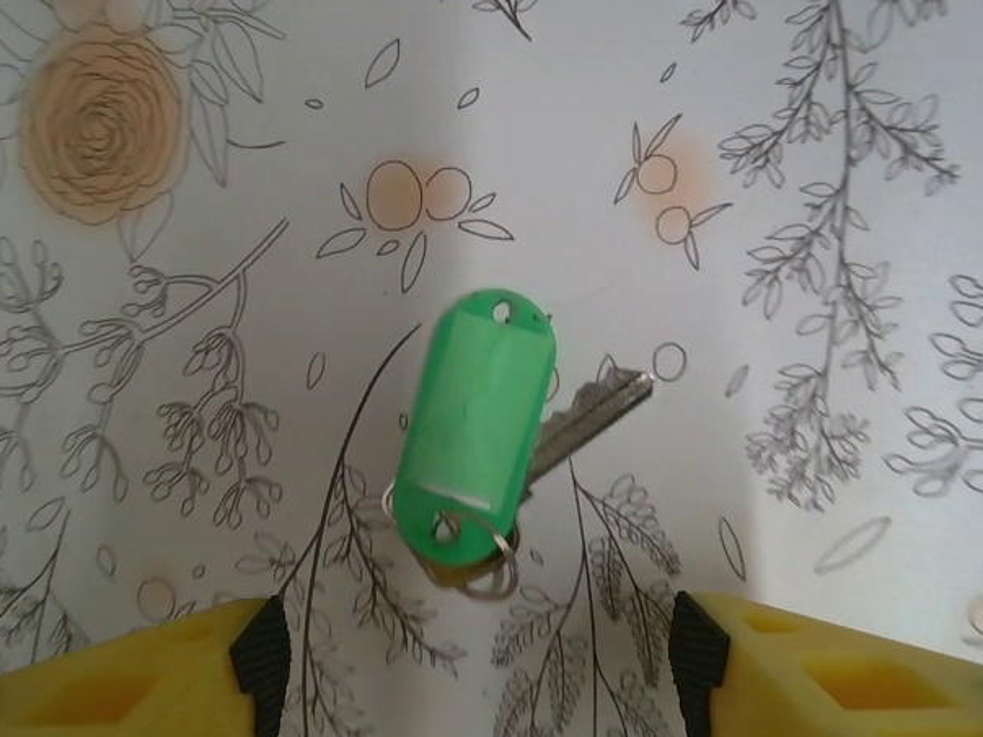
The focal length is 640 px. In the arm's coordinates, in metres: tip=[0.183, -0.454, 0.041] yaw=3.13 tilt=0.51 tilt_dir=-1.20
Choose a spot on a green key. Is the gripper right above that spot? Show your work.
Green key: at (476, 428)
Spot straight below the gripper: (502, 583)
Gap right in the image: about -0.003 m
Gap up in the image: about 0.028 m
Image right, in the arm's axes = (cos(yaw), sin(yaw)) = (cos(3.13), sin(3.13)) = (-1.000, 0.012)
Image up, in the arm's axes = (-sin(yaw), cos(yaw)) = (-0.012, -1.000)
Move = gap right * image right + gap up * image up = -0.003 * (-1.000, 0.012) + 0.028 * (-0.012, -1.000) = (0.003, -0.028) m
Goal = tip + move = (0.183, -0.454) + (0.003, -0.028) = (0.186, -0.482) m
Length of the move = sqrt(0.003^2 + (-0.028)^2) = 0.028 m
Lined up (within 0.02 m)? 0.028 >= 0.02, so no
